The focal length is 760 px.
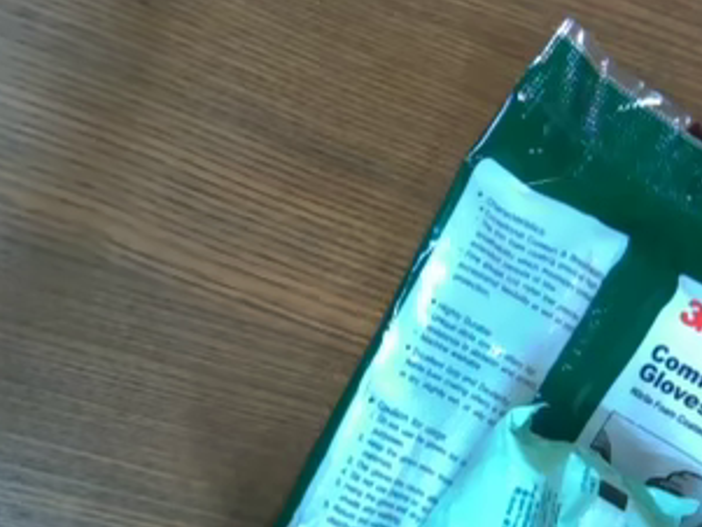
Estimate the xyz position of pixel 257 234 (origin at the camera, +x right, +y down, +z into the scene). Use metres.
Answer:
(-0.028, -0.009, 0.227)

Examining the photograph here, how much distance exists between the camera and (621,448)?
0.775 ft

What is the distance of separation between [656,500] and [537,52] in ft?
0.461

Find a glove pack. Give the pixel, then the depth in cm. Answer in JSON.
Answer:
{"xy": [600, 376], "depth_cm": 23.3}

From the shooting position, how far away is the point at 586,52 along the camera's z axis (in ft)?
0.755

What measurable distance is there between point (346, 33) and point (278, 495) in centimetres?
14.2

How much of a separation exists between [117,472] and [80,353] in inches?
1.47

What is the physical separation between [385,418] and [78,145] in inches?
4.71

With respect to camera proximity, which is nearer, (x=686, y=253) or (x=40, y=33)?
(x=40, y=33)

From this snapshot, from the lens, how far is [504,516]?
0.203 m

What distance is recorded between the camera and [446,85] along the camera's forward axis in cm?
23.5

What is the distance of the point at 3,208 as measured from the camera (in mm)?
215

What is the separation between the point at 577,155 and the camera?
22.9 centimetres

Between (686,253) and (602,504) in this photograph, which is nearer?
(602,504)

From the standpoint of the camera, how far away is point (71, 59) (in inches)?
8.52

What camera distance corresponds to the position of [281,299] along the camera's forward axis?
22.9cm

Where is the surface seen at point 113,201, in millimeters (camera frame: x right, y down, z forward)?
(-70, -18, 220)
